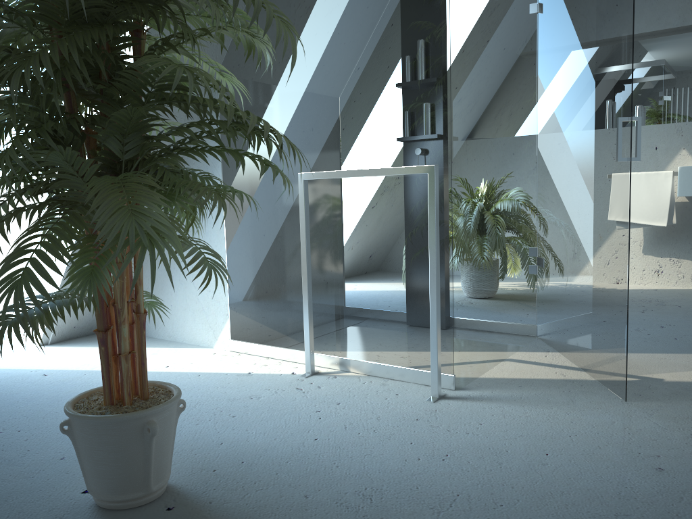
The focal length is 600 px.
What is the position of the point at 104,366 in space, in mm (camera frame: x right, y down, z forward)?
(-604, 268, 1499)

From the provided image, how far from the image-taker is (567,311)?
2.67m

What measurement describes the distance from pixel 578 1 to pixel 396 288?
1.39 m

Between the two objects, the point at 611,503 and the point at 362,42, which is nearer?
the point at 611,503

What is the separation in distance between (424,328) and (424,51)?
1060mm

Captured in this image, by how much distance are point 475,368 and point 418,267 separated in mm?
574

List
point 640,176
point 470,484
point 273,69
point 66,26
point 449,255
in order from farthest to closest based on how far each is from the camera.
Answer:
point 640,176, point 273,69, point 449,255, point 470,484, point 66,26

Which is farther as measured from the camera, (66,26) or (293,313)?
(293,313)

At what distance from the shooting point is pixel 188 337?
10.5 feet

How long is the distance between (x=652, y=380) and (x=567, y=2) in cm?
162

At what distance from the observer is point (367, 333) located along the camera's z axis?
2.53m

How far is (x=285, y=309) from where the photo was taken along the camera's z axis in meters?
2.78

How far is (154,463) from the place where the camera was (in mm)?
1500

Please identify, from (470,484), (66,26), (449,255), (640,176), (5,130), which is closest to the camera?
(66,26)

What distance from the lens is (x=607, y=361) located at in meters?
2.28

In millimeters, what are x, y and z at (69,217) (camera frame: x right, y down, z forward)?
(-614, -92, 1329)

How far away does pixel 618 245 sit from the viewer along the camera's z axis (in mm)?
2160

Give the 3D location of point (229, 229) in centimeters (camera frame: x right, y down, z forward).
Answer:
(-57, -15, 294)

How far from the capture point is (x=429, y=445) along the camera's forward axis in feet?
5.96

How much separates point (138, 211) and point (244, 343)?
1.93 m

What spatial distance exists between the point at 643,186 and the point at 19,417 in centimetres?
420

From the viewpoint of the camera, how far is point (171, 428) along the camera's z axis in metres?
1.55

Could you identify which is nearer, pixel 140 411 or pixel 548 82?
pixel 140 411
